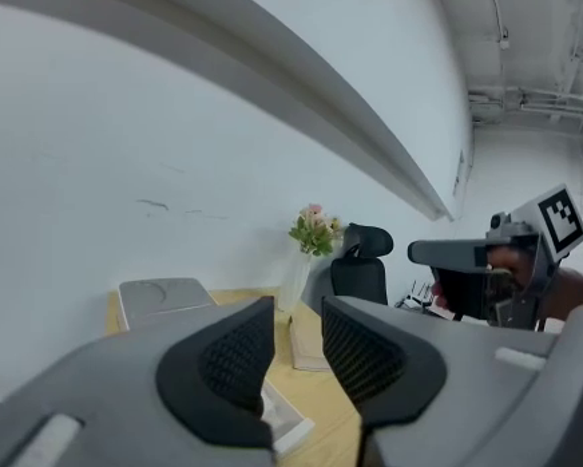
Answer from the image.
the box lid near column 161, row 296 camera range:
16.3 inches
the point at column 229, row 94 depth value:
18.7 inches
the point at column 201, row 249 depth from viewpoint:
23.1 inches
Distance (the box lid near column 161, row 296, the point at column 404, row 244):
71.3 inches
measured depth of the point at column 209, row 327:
3.2 inches
